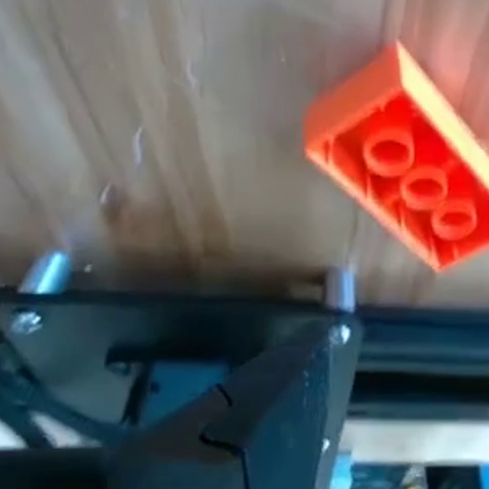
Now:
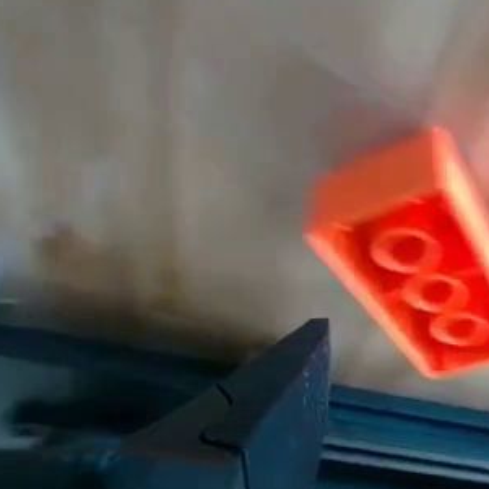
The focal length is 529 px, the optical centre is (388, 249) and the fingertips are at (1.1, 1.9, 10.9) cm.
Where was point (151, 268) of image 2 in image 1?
[196, 215]
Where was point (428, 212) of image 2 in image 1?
[399, 113]
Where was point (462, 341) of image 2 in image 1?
[458, 233]
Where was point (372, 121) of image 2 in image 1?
[342, 45]
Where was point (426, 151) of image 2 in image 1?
[389, 62]
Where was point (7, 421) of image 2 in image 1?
[106, 363]
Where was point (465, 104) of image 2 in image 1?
[418, 18]
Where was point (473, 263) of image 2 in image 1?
[451, 157]
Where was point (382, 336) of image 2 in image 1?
[395, 242]
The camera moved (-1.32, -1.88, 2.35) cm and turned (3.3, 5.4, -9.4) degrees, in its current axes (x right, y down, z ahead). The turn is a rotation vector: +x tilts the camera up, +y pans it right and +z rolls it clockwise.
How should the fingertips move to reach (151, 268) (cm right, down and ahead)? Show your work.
Match in image 1: (196, 215)
Lens distortion: small
Without the rotation = (196, 215) rotated by (-3.3, -5.4, 9.4) degrees = (145, 209)
Shift in y = 209 − 268 = -59 px
Pixels from centre = 209 − 249 = -40 px
Depth = (focal length × move down − pixels from centre × move ahead) / shift = (529 × (-1.88) − (-40) × 2.35) / (-59) = (-994.52 − (-94)) / (-59) = -900.52 / (-59) = 15.3 cm
Right of the camera = (x − centre x) × depth / focal length = (151 − 388) × 15.3 / 529 = -6.9 cm
Down from the camera = (y − centre y) × depth / focal length = (268 − 249) × 15.3 / 529 = 0.5 cm
Offset = (right, down, depth) − fingertips = (-6.9, 0.5, 15.3) − (1.1, 1.9, 10.9) = (-8.0, -1.4, 4.4) cm
Between the fingers? no
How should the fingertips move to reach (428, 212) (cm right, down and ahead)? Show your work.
Match in image 1: (399, 113)
Lens distortion: small
Without the rotation = (399, 113) rotated by (-3.3, -5.4, 9.4) degrees = (369, 144)
Shift in y = 144 − 212 = -68 px
Pixels from centre = 144 − 249 = -105 px
Depth = (focal length × move down − pixels from centre × move ahead) / shift = (529 × (-1.88) − (-105) × 2.35) / (-68) = (-994.52 − (-246.75)) / (-68) = -747.77 / (-68) = 11.0 cm
Right of the camera = (x − centre x) × depth / focal length = (428 − 388) × 11.0 / 529 = 0.8 cm
Down from the camera = (y − centre y) × depth / focal length = (212 − 249) × 11.0 / 529 = -0.8 cm
Offset = (right, down, depth) − fingertips = (0.8, -0.8, 11.0) − (1.1, 1.9, 10.9) = (-0.3, -2.7, 0.1) cm
Between the fingers? no
